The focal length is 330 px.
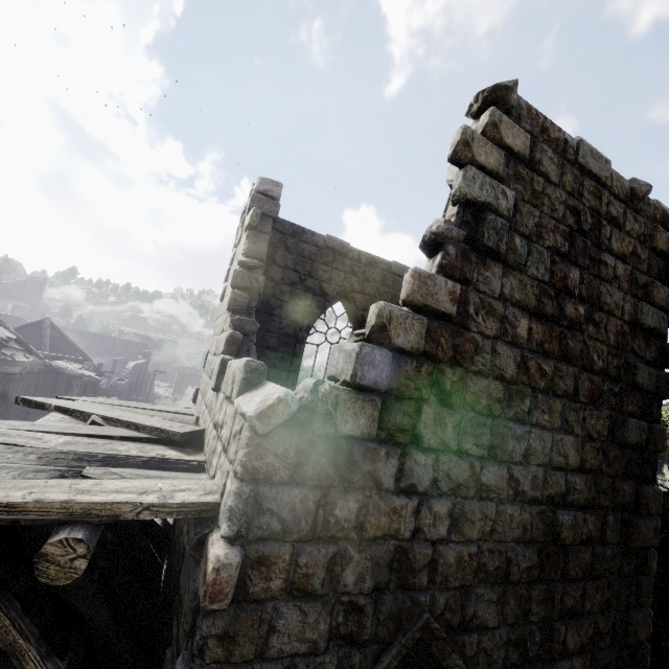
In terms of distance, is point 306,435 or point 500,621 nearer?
point 306,435

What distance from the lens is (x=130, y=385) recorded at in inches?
1578

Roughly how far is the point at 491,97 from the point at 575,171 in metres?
1.55

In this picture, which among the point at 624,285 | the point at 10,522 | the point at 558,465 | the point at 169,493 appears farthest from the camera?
the point at 624,285

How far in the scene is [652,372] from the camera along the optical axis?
4.80 meters

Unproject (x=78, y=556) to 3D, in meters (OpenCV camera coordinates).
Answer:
(-1.65, 1.44, 2.16)

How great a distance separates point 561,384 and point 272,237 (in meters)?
6.75

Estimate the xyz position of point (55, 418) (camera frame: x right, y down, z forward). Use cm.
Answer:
(-382, 115, 458)

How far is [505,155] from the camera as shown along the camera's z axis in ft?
12.3

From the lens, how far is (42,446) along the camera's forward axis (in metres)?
3.46

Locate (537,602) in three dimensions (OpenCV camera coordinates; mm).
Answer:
(2251, 2968, 3703)

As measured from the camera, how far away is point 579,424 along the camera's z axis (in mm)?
4125

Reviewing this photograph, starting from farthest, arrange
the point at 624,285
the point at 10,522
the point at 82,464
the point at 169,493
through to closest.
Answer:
the point at 624,285
the point at 82,464
the point at 169,493
the point at 10,522

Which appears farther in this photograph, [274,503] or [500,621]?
[500,621]

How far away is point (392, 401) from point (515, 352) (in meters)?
1.68

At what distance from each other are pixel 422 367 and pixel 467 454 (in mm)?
1040

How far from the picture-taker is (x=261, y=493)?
8.19 ft

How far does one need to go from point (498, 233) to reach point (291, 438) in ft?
9.59

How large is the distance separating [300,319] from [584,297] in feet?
19.3

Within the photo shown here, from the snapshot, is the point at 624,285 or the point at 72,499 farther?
the point at 624,285

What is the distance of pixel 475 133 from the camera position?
3473mm

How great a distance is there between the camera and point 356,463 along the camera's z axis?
283cm

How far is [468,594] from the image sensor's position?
3295 millimetres
